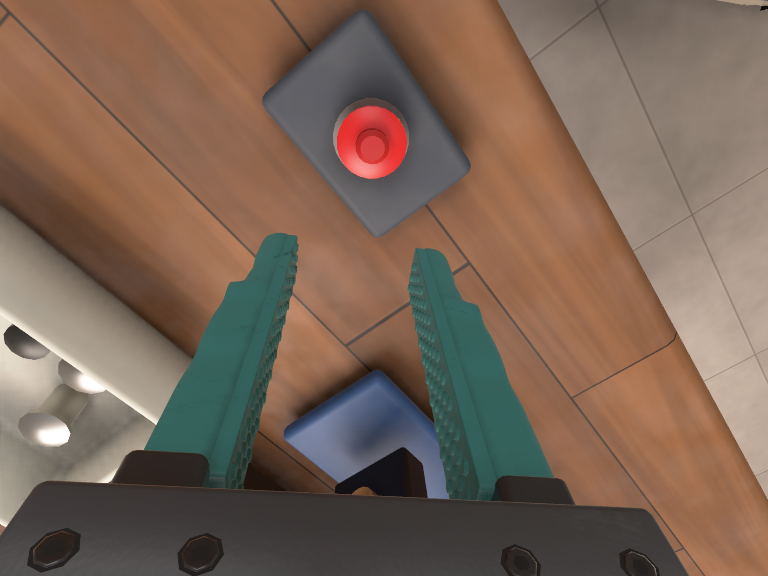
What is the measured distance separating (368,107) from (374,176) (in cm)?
2.9

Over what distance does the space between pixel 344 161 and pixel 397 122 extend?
0.091 ft

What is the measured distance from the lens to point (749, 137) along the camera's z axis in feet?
3.512

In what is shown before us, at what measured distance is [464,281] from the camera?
26.9cm

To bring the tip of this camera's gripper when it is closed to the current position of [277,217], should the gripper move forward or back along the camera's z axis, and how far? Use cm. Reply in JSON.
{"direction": "forward", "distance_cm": 7.7}

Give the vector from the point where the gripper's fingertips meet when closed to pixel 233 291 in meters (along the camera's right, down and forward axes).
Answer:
(-0.029, 0.010, -0.046)

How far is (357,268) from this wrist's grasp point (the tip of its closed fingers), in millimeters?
94

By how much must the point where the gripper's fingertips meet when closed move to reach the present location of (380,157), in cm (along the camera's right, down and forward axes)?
(0.9, -4.5, 2.6)

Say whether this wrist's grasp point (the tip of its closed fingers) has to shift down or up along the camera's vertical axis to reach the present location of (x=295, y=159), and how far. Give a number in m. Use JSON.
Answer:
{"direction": "up", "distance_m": 0.054}

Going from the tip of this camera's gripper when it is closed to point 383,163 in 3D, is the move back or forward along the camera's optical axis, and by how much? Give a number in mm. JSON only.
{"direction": "forward", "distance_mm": 33}

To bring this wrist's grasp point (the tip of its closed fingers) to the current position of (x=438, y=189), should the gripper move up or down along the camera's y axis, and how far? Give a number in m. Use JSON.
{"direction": "up", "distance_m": 0.038}

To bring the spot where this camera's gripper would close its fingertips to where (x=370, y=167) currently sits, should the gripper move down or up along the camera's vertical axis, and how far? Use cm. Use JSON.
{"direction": "up", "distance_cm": 4.3}

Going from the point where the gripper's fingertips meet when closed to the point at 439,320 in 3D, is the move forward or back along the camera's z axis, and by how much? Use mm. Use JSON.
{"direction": "back", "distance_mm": 44}

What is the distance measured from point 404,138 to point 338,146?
1.11 inches

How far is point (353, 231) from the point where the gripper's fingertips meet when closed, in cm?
8.6

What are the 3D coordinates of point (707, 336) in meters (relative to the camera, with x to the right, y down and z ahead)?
(0.923, 0.138, 1.338)

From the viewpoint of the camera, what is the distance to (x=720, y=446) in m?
0.347

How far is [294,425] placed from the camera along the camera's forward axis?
29.7 centimetres

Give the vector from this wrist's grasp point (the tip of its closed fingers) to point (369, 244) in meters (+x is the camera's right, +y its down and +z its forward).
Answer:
(0.003, -0.015, 0.087)

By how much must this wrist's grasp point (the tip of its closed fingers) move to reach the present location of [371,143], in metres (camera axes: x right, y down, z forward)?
(0.005, -0.050, 0.023)
